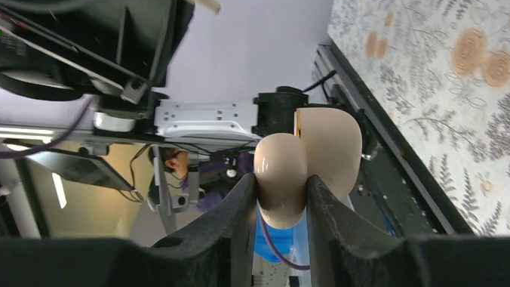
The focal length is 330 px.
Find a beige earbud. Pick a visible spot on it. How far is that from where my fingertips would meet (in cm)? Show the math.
Where the fingertips would meet: pixel (282, 179), depth: about 14.9 cm
Beige earbud: pixel (279, 155), depth: about 13.0 cm
Ahead = object depth - fingertip depth = 13.0 - 14.9 = -1.9 cm
Right of the fingertips: about -0.1 cm
Down from the fingertips: about -1.2 cm
Straight-line distance = sqrt(ahead^2 + right^2 + down^2) = sqrt((-1.9)^2 + (-0.1)^2 + (-1.2)^2) = 2.2 cm
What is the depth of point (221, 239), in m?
0.07
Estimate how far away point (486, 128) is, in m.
0.26
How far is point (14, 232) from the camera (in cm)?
281.9
